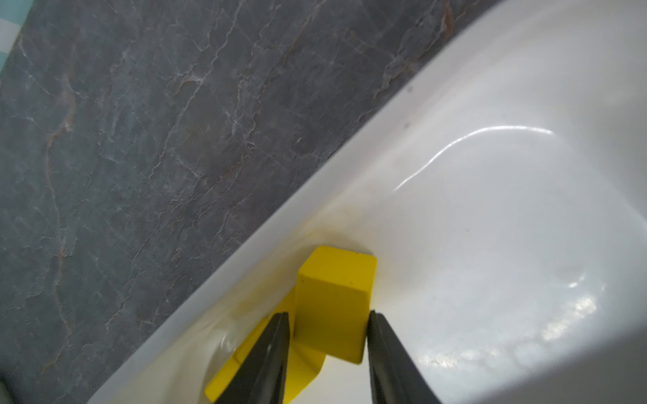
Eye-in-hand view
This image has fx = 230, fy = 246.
Does pixel (94, 277) appear closer to the camera than pixel (530, 130) in this picture? (yes/no)
no
Are the camera and the white tub at (493, 155) more than 4 centimeters apart? (yes/no)
yes
Range to pixel (54, 368) in centimeters? No need to be exact.
22
distance camera pixel (316, 143)
Use centimeters. No need to be exact.
11
Which lies at a shorter distance from the camera: pixel (106, 362) or pixel (192, 41)?
pixel (192, 41)
From this vantage point, how far off is pixel (268, 64) in centimeters? No need to be exact.
12
Judging from the image, how far is pixel (94, 277) from pixel (530, 130) in centimeters? No need to be exact.
28
Not the pixel distance, the real one: how far is the white tub at (493, 155) from pixel (106, 362) in centimeters? No need to be exact.
30
